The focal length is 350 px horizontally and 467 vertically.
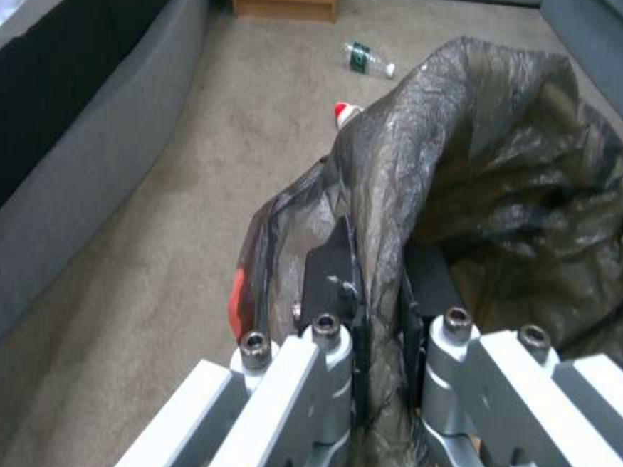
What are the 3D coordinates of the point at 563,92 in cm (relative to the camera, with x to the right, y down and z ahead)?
(12.8, -5.3, 17.2)

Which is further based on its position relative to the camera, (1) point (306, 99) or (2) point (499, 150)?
(1) point (306, 99)

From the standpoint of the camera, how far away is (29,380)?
53.7 cm

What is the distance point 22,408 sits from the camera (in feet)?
1.68

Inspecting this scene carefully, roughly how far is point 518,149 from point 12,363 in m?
0.71

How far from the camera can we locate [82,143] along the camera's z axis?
2.090 feet

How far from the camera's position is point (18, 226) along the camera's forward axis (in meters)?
0.54

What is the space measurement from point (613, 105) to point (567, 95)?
1294 millimetres

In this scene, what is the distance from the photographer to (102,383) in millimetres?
537

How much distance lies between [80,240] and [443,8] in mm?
1537

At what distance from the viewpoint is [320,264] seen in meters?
0.13

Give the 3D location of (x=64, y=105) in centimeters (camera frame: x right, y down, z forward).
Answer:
(-41.6, -16.2, 59.7)

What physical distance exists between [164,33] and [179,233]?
40.9cm

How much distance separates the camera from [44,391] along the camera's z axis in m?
0.53

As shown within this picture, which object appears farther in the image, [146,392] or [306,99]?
[306,99]

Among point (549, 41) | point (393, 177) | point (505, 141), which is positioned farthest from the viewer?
point (549, 41)

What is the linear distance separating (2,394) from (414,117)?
666 millimetres

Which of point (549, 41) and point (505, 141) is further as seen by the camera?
point (549, 41)

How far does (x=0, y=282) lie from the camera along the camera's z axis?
52.4cm

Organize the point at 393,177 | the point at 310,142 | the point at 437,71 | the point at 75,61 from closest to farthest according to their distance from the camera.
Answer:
the point at 393,177
the point at 437,71
the point at 75,61
the point at 310,142

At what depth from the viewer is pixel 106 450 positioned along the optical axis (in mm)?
482

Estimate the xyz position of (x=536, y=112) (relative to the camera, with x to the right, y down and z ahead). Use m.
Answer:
(0.114, -0.046, 0.173)

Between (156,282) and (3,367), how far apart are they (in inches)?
9.26
